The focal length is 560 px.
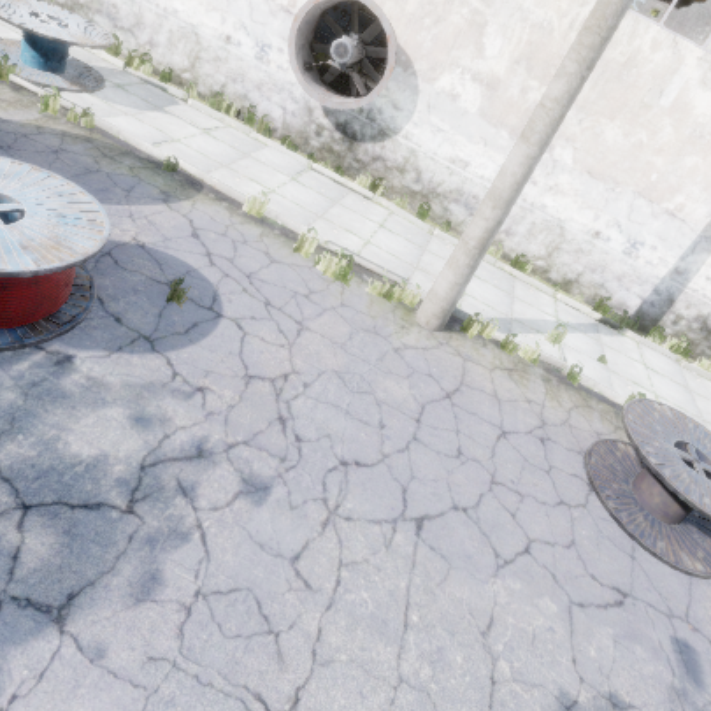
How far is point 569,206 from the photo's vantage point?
1139 cm

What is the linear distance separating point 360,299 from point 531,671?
5183mm

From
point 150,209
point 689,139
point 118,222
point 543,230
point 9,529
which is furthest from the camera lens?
point 543,230

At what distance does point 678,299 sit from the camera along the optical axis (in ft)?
38.5

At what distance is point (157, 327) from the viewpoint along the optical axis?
20.8 feet

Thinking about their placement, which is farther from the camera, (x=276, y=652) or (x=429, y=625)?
(x=429, y=625)

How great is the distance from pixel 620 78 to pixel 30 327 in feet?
34.6

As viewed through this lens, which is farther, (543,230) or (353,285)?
(543,230)

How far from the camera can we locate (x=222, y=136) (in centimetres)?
1131

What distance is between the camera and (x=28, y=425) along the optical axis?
4.90m

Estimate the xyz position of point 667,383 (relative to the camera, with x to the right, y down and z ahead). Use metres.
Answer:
(6.16, 0.52, 10.74)

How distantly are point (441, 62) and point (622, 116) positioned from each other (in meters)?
3.76

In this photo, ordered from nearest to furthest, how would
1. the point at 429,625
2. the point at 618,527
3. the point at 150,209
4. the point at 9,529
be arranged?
the point at 9,529 → the point at 429,625 → the point at 618,527 → the point at 150,209

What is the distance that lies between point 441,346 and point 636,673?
14.8 ft

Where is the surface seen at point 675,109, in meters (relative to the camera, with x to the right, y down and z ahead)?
(6.18, -4.75, 9.92)

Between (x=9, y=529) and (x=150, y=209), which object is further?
(x=150, y=209)

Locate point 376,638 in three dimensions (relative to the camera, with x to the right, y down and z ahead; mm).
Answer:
(189, 2170, 4688)

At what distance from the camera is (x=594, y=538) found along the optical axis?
6.54 meters

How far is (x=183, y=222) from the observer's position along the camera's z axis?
323 inches

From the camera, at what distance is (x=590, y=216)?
37.3 feet

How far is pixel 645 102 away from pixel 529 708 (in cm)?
1023

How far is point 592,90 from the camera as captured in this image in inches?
400

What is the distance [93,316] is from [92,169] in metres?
3.42
